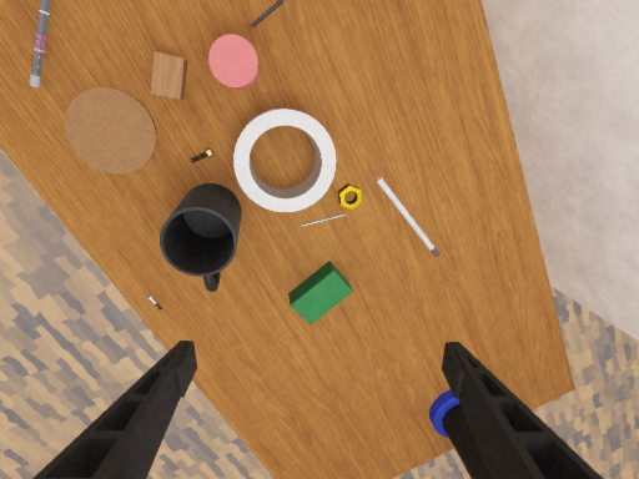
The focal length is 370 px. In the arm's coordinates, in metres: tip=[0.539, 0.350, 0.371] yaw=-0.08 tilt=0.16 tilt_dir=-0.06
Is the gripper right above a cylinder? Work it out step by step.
Cylinder: pixel (234, 61)
Going straight down, the gripper lands at: (278, 186)
Gap right in the picture ≈ -0.037 m
Gap up in the picture ≈ 0.126 m
Picture right, in the arm's axes = (cos(yaw), sin(yaw)) = (cos(-0.08), sin(-0.08)) = (0.997, -0.080)
Picture up, in the arm's axes = (-sin(yaw), cos(yaw)) = (0.080, 0.997)
Move = gap right · picture right + gap up · picture up = -0.037 · (0.997, -0.080) + 0.126 · (0.080, 0.997) = (-0.027, 0.129) m
Goal = tip + move = (0.539, 0.350) + (-0.027, 0.129) = (0.512, 0.479) m
Distance to move = √((-0.027)² + 0.129²) = 0.132 m
Lined up (within 0.02 m)? 0.132 ≥ 0.02, so no
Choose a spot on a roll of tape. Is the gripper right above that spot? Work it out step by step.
Roll of tape: pixel (297, 192)
Going straight down, the gripper lands at: (278, 186)
Gap right in the picture ≈ 0.020 m
Gap up in the picture ≈ -0.001 m
Picture right, in the arm's axes = (cos(yaw), sin(yaw)) = (cos(-0.08), sin(-0.08)) = (0.997, -0.080)
Picture up, in the arm's axes = (-sin(yaw), cos(yaw)) = (0.080, 0.997)
Move = gap right · picture right + gap up · picture up = 0.020 · (0.997, -0.080) + (-0.001) · (0.080, 0.997) = (0.020, -0.003) m
Goal = tip + move = (0.539, 0.350) + (0.020, -0.003) = (0.559, 0.347) m
Distance to move = √(0.020² + (-0.003)²) = 0.02022 m
Lined up (within 0.02 m)? 0.02022 ≥ 0.02, so no
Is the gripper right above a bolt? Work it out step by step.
Bolt: pixel (202, 155)
Going straight down, the gripper lands at: (278, 186)
Gap right in the picture ≈ -0.082 m
Gap up in the picture ≈ 0.039 m
Picture right, in the arm's axes = (cos(yaw), sin(yaw)) = (cos(-0.08), sin(-0.08)) = (0.997, -0.080)
Picture up, in the arm's axes = (-sin(yaw), cos(yaw)) = (0.080, 0.997)
Move = gap right · picture right + gap up · picture up = -0.082 · (0.997, -0.080) + 0.039 · (0.080, 0.997) = (-0.079, 0.045) m
Goal = tip + move = (0.539, 0.350) + (-0.079, 0.045) = (0.460, 0.395) m
Distance to move = √((-0.079)² + 0.045²) = 0.091 m
Lined up (within 0.02 m)? 0.091 ≥ 0.02, so no
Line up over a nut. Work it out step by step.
Nut: pixel (353, 201)
Going straight down, the gripper lands at: (278, 186)
Gap right in the picture ≈ 0.092 m
Gap up in the picture ≈ -0.020 m
Picture right, in the arm's axes = (cos(yaw), sin(yaw)) = (cos(-0.08), sin(-0.08)) = (0.997, -0.080)
Picture up, in the arm's axes = (-sin(yaw), cos(yaw)) = (0.080, 0.997)
Move = gap right · picture right + gap up · picture up = 0.092 · (0.997, -0.080) + (-0.020) · (0.080, 0.997) = (0.090, -0.027) m
Goal = tip + move = (0.539, 0.350) + (0.090, -0.027) = (0.629, 0.323) m
Distance to move = √(0.090² + (-0.027)²) = 0.094 m
Lined up already (within 0.02 m)? 0.094 ≥ 0.02, so no
